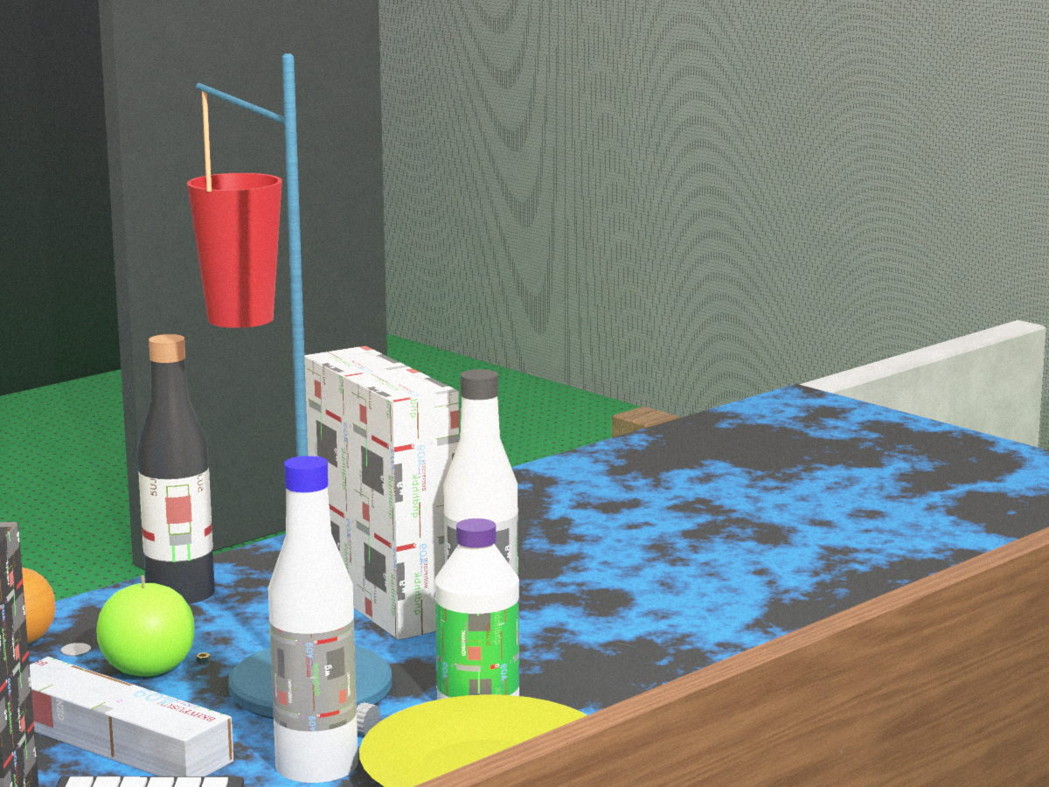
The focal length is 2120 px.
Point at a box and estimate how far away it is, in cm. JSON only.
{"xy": [128, 721], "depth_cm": 153.5}
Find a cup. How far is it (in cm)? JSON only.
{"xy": [237, 246], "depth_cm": 167.5}
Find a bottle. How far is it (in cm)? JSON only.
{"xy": [476, 616], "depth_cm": 159.5}
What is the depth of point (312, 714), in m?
1.50
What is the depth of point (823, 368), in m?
4.82
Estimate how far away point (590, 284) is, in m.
5.33
